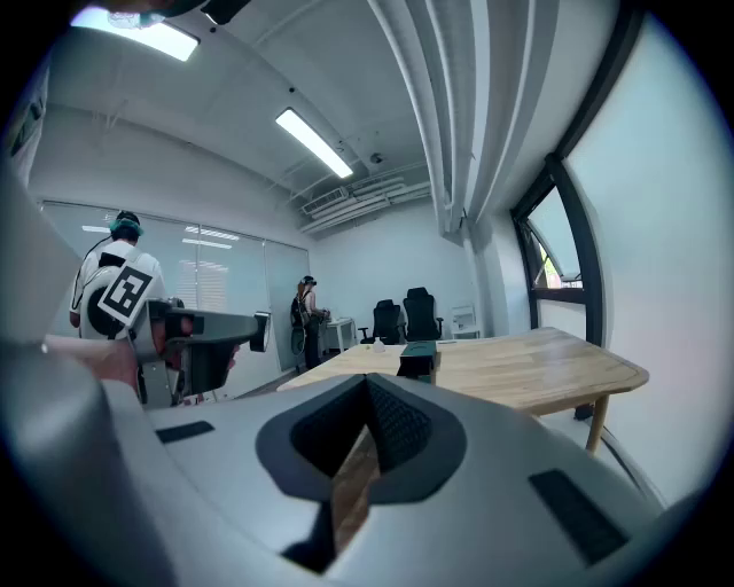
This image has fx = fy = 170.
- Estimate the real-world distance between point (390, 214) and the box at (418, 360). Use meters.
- Around 3.117 meters, point to point.
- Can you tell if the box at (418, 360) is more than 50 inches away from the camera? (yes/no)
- No
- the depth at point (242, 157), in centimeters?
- The depth is 203.3 centimeters.
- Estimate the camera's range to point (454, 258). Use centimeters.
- That's 278.7 centimeters.
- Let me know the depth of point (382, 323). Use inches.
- About 119.0 inches from the camera.
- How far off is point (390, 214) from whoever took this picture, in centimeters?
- 326.3 centimeters, roughly.
